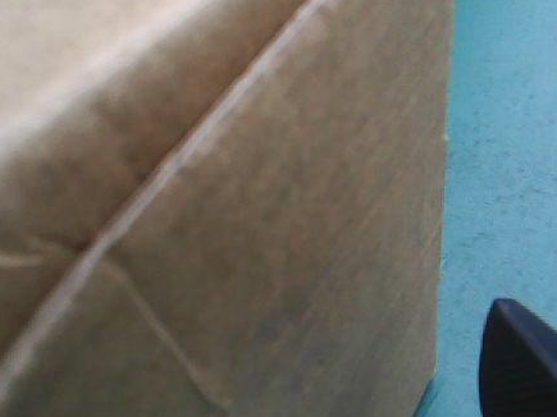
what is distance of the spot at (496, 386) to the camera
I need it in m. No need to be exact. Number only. 0.11
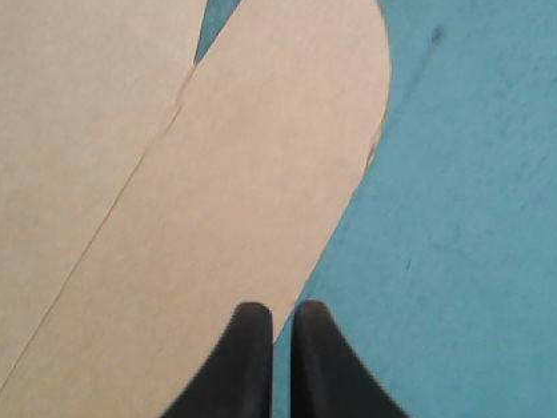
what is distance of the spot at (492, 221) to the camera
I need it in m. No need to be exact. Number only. 0.33
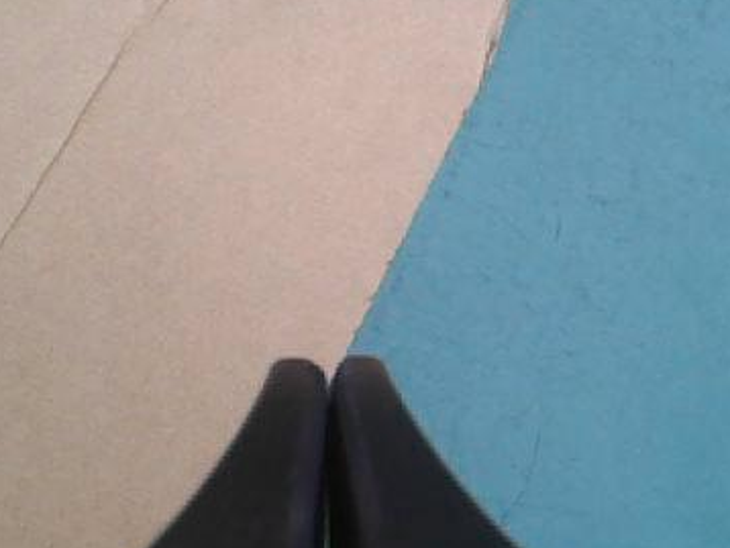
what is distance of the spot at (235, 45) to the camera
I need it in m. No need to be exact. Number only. 0.28
